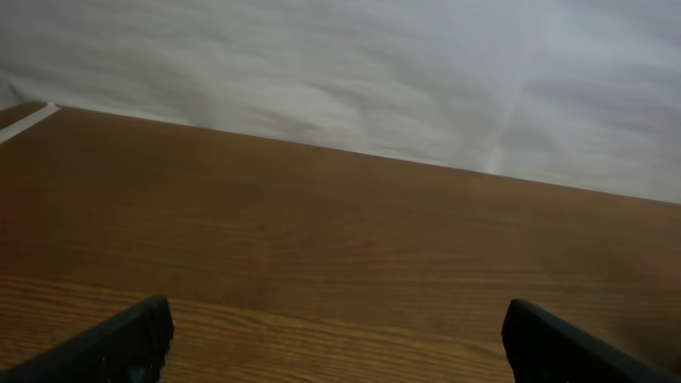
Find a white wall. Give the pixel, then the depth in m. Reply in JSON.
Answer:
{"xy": [341, 64], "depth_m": 0.574}

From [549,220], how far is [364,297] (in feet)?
1.18

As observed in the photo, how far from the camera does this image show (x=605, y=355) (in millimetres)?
65

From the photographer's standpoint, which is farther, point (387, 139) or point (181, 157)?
point (387, 139)

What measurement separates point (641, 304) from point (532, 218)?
0.17m

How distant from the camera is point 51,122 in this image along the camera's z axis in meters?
0.57

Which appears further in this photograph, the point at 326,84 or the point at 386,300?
the point at 326,84

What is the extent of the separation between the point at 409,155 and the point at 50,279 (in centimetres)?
54.2

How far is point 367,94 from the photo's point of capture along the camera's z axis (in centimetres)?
59.6

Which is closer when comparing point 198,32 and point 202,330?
point 202,330

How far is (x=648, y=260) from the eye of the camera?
46.6cm

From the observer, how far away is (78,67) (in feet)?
1.96

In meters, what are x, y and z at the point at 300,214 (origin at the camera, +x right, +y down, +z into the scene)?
(-0.041, 0.028, 0.443)

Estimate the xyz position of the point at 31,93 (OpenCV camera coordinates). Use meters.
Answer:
(-0.551, -0.181, 0.625)

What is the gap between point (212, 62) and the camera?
0.58 m

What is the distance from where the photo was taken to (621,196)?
25.36 inches

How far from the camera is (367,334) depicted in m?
0.30

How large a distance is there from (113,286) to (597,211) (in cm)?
69.6
